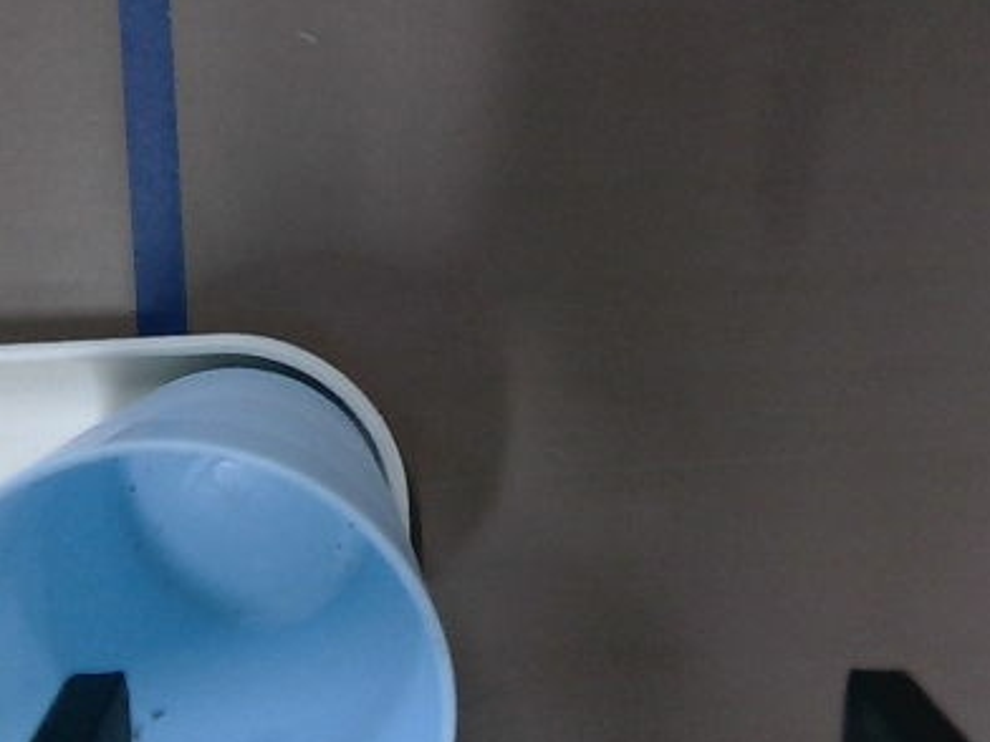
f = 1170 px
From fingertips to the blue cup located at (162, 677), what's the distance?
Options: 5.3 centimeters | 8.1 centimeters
8.1 centimeters
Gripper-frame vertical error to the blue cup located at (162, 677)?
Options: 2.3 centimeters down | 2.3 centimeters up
2.3 centimeters down
